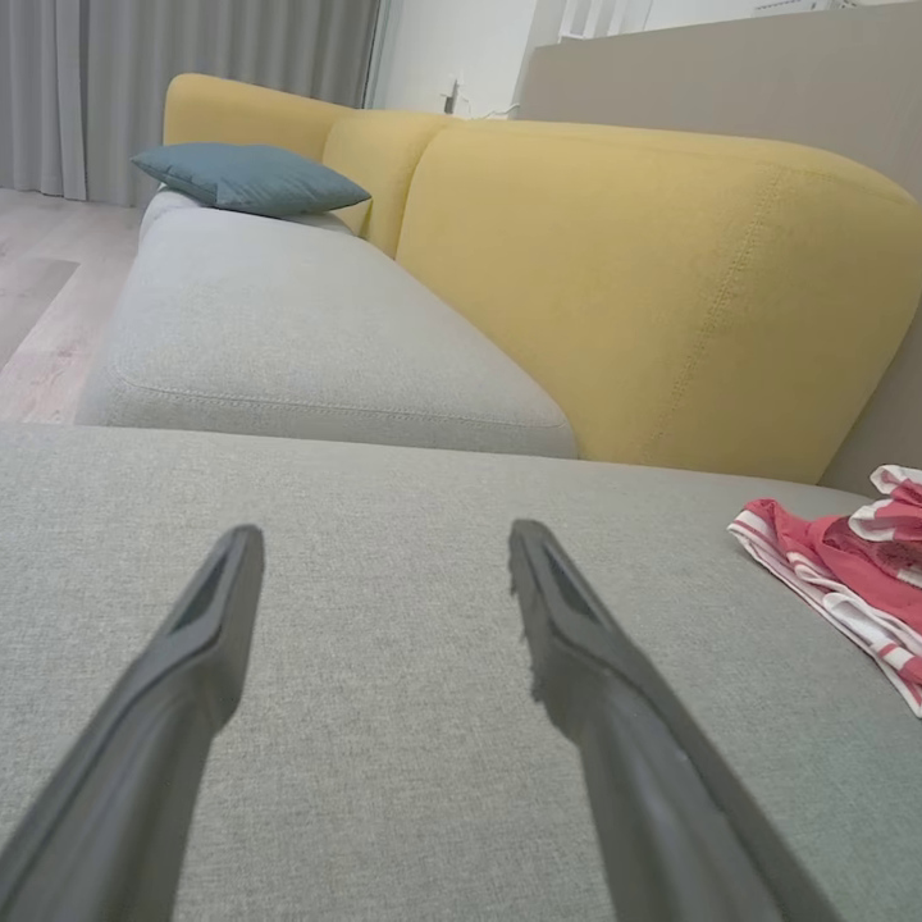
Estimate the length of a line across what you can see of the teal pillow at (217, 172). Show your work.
True span ≈ 67.6 cm
Opposite edges: (132, 158), (369, 198)
Span in pixels = √((369 - 132)² + (198 - 158)²) = 240 px
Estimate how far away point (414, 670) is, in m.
0.28
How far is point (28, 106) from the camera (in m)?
3.06
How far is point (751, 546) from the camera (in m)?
0.42
